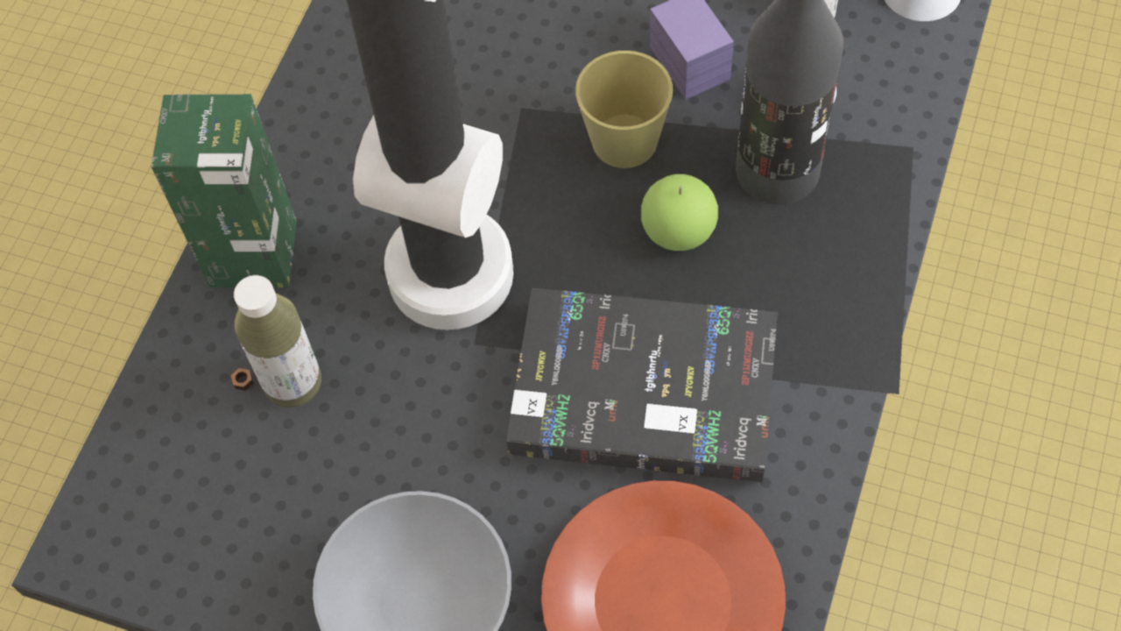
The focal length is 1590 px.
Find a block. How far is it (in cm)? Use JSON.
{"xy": [691, 45], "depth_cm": 143.7}
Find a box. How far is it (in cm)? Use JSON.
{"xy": [225, 187], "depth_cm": 125.9}
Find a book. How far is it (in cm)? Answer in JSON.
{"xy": [645, 385], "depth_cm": 131.0}
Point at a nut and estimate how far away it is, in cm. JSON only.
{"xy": [239, 374], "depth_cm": 135.7}
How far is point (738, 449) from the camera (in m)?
1.279
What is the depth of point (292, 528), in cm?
129.4
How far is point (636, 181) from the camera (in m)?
1.438
